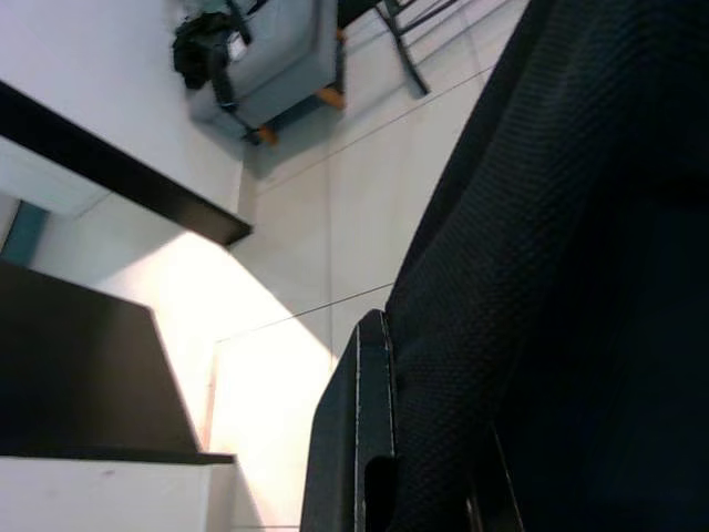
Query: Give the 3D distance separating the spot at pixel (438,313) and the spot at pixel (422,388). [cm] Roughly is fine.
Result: 1 centimetre.
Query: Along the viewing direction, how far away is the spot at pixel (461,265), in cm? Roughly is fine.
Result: 7 centimetres.
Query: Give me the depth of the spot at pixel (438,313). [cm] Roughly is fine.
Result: 7 centimetres.
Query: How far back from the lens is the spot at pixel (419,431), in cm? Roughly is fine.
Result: 6 centimetres.
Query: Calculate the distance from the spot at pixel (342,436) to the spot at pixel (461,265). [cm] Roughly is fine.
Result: 3 centimetres.
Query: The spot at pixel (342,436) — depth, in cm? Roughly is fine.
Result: 7 centimetres.
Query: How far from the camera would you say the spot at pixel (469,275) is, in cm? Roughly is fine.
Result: 7 centimetres.
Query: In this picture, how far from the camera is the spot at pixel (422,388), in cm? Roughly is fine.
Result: 7 centimetres.
